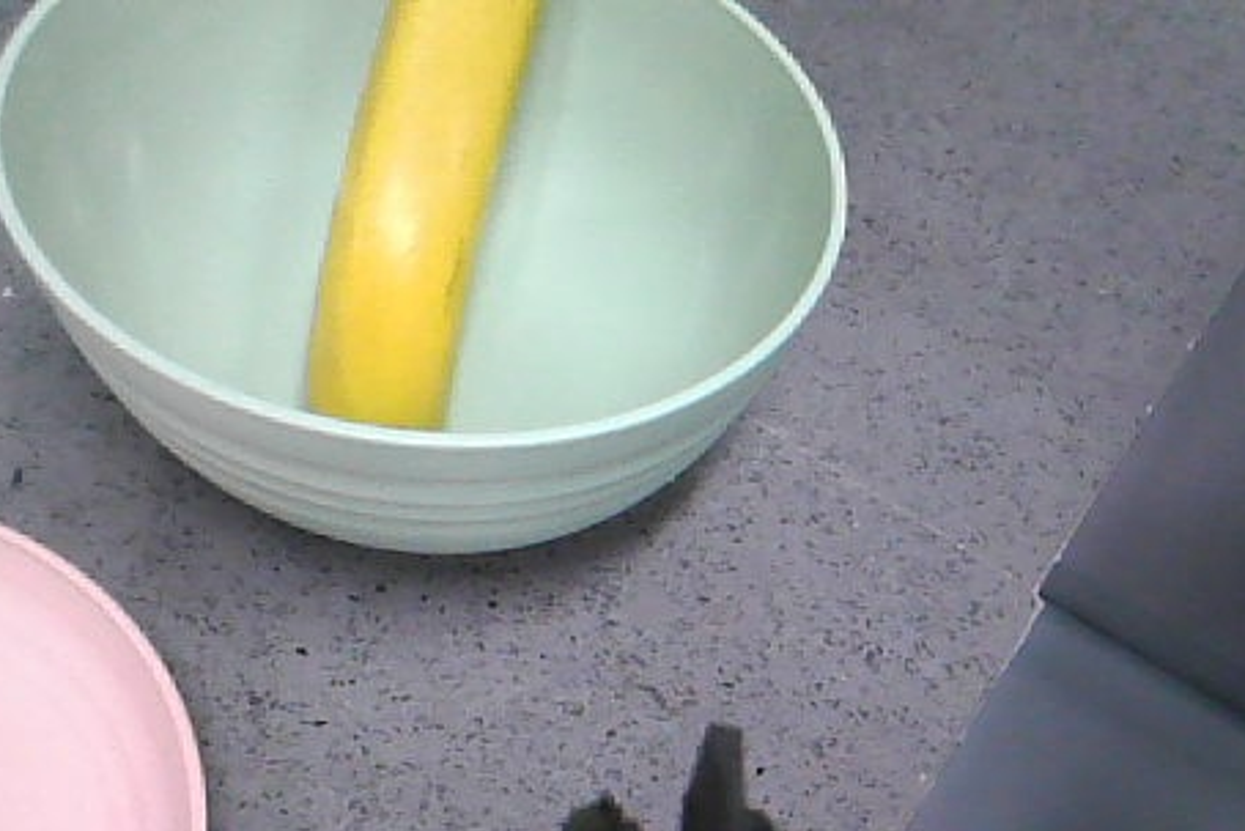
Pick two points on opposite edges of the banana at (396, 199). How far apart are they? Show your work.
Real size: about 3.7 cm
Edge pixels: (341, 187), (483, 220)
Size in the image = sqrt((483 - 341)^2 + (220 - 187)^2) = 146 px
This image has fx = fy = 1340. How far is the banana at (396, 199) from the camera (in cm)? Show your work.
Depth = focal length * real size / size in the image = 1340 * 3.7 / 146 = 34.0 cm
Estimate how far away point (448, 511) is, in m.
0.29
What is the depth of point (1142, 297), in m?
0.47
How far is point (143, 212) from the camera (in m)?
0.35
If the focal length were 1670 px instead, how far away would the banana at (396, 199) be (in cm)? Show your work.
Depth = focal length * real size / size in the image = 1670 * 3.7 / 146 = 42.3 cm
